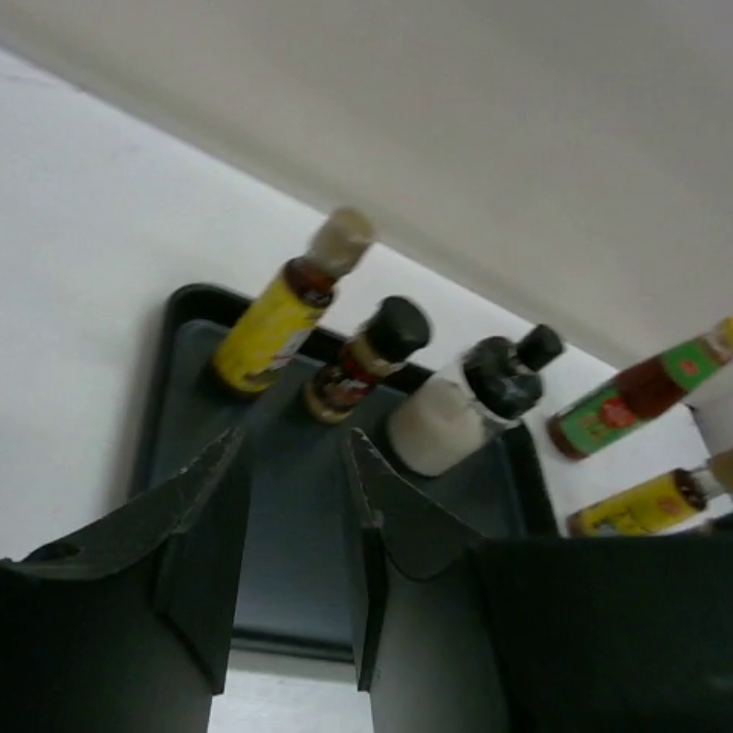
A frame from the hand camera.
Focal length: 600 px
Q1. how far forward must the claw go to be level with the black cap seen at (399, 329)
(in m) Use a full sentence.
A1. Depth-wise, along the approach, the black cap seen at (399, 329) lies in front of the fingers by 0.174 metres.

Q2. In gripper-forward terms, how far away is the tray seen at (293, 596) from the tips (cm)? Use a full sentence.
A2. Counting only the direction the gripper points, the tray seen at (293, 596) is ahead of the jaw tips by 3.9 centimetres.

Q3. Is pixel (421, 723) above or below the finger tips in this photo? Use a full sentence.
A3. In the photo, pixel (421, 723) is below the finger tips.

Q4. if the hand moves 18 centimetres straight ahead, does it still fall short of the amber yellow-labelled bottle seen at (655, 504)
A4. no

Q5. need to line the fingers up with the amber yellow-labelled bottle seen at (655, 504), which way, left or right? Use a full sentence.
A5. With the gripper as reference, the amber yellow-labelled bottle seen at (655, 504) sits to the right.

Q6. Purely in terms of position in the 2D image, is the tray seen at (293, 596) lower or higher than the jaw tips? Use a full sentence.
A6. In the 2D image, the tray seen at (293, 596) appears lower than the jaw tips.

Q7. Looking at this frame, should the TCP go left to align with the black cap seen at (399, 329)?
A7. no

